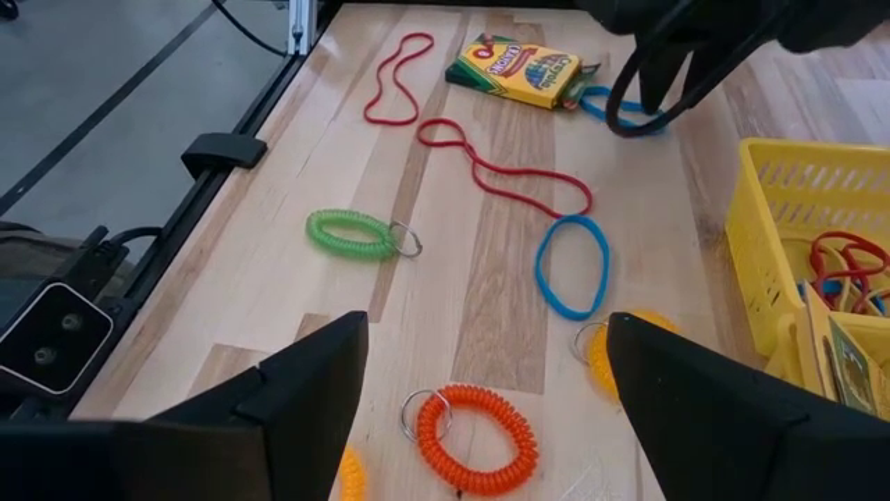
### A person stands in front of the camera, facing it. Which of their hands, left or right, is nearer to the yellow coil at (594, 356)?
Left

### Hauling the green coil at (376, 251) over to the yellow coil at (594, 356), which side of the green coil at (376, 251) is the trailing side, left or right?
Left

